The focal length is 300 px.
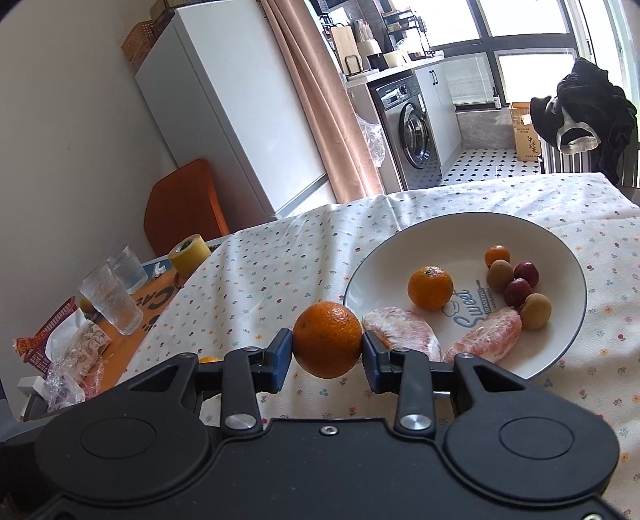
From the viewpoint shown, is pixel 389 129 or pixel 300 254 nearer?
pixel 300 254

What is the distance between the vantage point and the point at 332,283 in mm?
334

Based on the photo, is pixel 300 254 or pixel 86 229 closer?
pixel 300 254

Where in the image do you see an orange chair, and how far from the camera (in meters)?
(184,208), 1.085 meters

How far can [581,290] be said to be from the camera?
0.161 m

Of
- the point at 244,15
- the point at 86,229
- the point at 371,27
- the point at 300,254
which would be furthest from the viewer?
the point at 371,27

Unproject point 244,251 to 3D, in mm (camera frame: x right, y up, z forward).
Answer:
(-149, 23, 514)

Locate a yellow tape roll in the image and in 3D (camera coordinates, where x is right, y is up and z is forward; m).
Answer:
(189, 254), at (-0.260, 0.018, 0.513)

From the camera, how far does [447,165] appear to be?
215.6 cm

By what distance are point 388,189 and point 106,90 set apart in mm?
1549

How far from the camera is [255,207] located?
1069mm

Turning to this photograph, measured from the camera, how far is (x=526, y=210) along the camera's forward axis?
1.035 feet

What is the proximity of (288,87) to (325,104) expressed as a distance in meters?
0.166

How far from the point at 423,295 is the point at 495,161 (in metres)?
2.365

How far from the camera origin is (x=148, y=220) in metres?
1.152

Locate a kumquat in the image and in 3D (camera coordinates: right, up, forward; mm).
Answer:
(497, 255), at (154, 8, 242)

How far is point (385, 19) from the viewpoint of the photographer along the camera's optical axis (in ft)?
6.506

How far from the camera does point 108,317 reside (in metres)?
0.411

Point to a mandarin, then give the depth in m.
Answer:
(327, 337), 0.126 m

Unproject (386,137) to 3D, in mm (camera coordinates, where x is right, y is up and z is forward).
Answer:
(318, 703, 1526)

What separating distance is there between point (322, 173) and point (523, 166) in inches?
65.61
